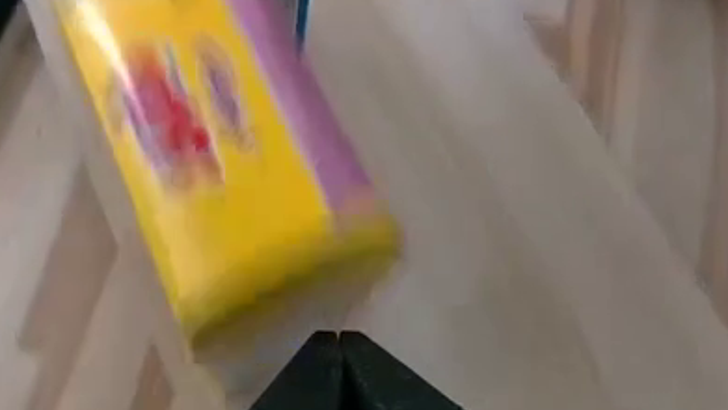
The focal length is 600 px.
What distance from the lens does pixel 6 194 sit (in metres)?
0.25

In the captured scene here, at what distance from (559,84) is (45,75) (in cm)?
22.8

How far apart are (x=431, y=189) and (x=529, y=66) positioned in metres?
0.07

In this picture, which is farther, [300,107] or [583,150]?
[583,150]

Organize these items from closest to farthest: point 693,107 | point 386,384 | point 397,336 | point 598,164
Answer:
point 386,384 → point 397,336 → point 598,164 → point 693,107

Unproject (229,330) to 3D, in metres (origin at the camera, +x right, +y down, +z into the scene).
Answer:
(-0.020, 0.019, 0.088)

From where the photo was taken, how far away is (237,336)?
0.304 feet

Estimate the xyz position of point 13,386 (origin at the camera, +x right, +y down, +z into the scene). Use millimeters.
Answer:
(-141, 73, 222)

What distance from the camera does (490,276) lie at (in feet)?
0.73

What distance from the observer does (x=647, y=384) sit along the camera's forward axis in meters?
0.22

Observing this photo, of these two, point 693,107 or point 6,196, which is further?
point 693,107

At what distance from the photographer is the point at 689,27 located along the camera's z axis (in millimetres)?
338

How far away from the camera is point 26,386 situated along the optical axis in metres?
0.22

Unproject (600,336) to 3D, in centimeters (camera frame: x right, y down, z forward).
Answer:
(8.3, 4.7, 22.2)

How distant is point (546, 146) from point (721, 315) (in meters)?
0.12

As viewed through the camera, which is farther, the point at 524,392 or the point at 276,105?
the point at 524,392

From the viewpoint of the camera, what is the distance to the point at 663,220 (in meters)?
0.29

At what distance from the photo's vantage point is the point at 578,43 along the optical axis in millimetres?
324

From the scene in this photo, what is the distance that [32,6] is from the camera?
23.9 cm

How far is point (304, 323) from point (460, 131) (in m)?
0.15

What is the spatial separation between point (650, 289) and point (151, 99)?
0.669ft

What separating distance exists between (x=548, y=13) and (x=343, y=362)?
11.20 inches

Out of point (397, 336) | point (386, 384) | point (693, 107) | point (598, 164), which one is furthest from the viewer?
point (693, 107)
